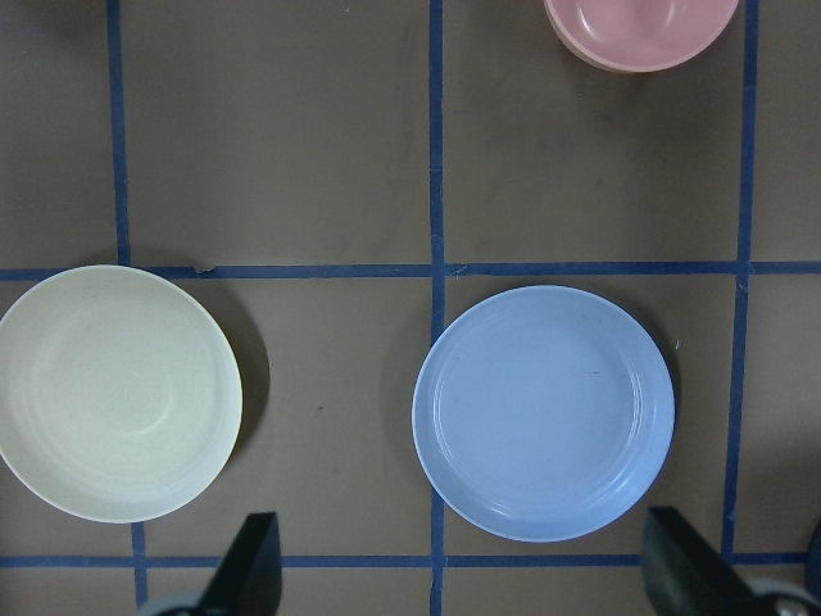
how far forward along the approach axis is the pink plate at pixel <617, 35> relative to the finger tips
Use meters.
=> Looking down the gripper's axis, the fingertips are behind the pink plate at pixel <617, 35> by 0.310 meters.
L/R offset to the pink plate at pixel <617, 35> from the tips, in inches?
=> The off-center distance of the pink plate at pixel <617, 35> from the gripper centerline is 5.5 inches to the right.
